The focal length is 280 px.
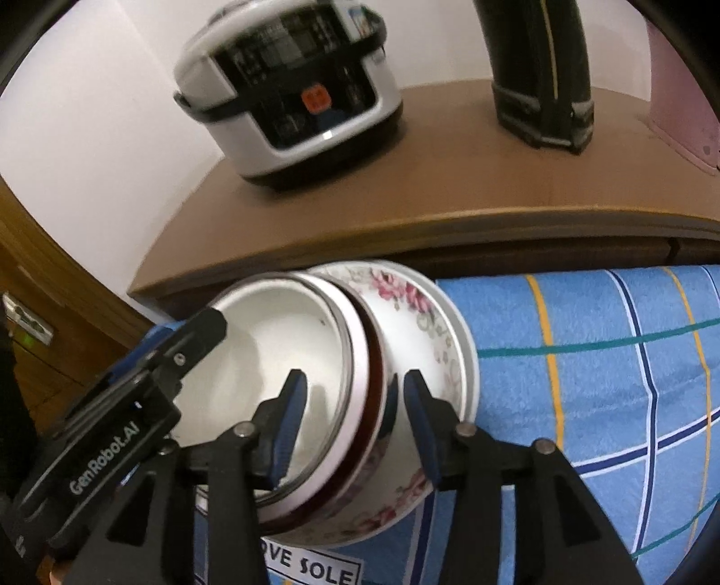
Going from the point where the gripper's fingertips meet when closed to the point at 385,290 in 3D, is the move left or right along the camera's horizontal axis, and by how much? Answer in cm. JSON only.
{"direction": "right", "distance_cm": 2.0}

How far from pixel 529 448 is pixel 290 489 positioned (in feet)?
0.249

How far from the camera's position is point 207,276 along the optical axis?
0.268 m

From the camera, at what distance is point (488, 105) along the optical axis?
25.3cm

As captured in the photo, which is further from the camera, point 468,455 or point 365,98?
point 365,98

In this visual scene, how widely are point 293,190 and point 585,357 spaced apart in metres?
0.295

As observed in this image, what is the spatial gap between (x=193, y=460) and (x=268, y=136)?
0.237 metres

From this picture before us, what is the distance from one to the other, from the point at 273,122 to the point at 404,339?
20.1cm

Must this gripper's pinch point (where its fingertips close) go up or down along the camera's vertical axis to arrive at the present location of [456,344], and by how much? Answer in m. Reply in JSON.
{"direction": "up", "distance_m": 0.020}

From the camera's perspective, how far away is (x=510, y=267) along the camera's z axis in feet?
0.619

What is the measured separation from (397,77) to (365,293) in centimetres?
45.5

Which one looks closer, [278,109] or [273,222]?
[278,109]

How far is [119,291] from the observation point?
0.328 meters

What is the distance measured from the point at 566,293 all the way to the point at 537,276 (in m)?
0.027

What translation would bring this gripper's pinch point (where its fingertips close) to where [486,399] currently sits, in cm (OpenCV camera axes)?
(7.7, 1.6, 1.1)

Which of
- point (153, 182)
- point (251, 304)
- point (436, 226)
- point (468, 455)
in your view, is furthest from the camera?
point (153, 182)

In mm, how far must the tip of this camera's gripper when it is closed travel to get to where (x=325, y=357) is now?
20

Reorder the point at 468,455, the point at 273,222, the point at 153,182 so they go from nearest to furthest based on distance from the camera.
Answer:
the point at 468,455
the point at 273,222
the point at 153,182

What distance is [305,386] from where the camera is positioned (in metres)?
0.115

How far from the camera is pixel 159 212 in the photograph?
0.400 metres

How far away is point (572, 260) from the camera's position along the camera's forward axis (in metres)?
0.166

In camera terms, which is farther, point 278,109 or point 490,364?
point 278,109

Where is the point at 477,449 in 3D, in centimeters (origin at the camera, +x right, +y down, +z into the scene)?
(3.6, 4.0, 6.5)

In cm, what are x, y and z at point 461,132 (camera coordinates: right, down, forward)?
(11.4, -18.2, 22.6)

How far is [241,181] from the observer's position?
36.2cm

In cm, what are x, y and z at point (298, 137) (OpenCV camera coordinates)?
(-4.5, -14.6, 20.1)

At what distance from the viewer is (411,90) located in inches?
14.48
